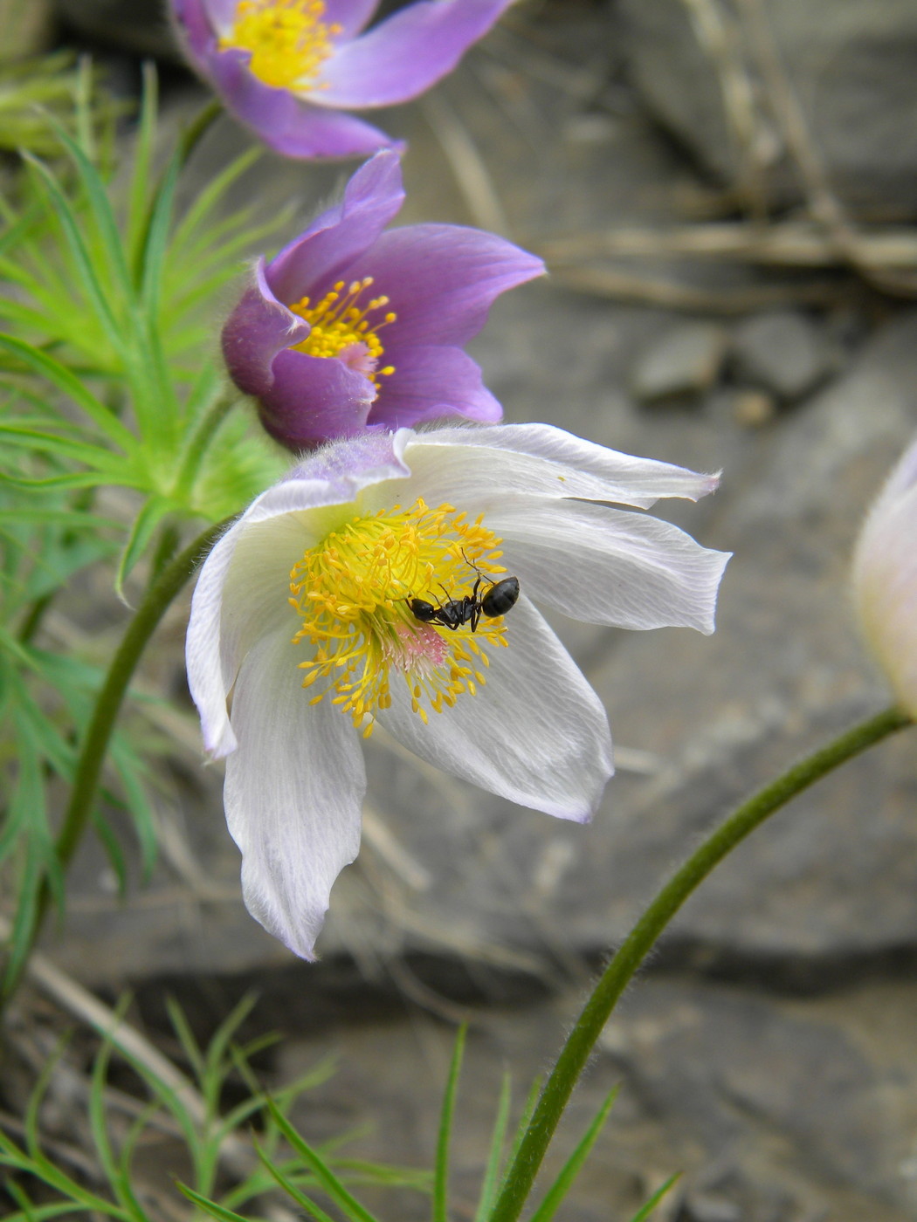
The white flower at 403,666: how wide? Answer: approx. 5 cm
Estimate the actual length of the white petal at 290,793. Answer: approx. 3 cm
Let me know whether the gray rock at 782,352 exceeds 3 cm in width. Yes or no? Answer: no
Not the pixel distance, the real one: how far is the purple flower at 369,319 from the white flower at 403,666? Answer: approx. 3 cm
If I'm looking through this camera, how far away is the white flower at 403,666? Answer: approx. 16 cm
